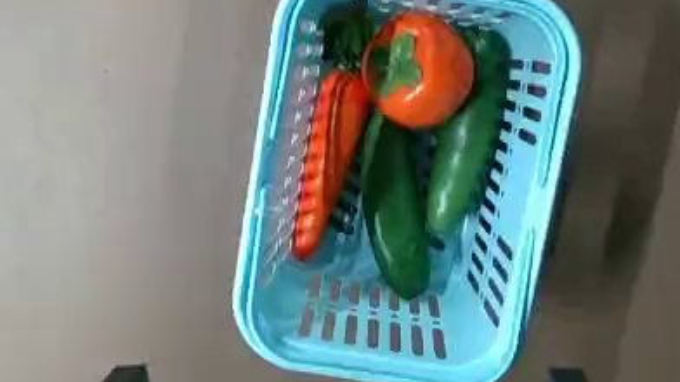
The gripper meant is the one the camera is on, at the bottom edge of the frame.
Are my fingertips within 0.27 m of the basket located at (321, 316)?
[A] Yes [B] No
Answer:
[B] No
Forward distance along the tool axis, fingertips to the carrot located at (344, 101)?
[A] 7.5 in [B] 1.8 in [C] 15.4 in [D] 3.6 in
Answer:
[C] 15.4 in
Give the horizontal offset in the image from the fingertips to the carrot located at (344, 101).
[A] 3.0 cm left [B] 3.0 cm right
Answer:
[A] 3.0 cm left
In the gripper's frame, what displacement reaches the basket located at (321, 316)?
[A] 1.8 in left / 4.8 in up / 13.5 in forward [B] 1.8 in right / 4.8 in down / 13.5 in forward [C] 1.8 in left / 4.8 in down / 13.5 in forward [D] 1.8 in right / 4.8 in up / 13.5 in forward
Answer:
[C] 1.8 in left / 4.8 in down / 13.5 in forward
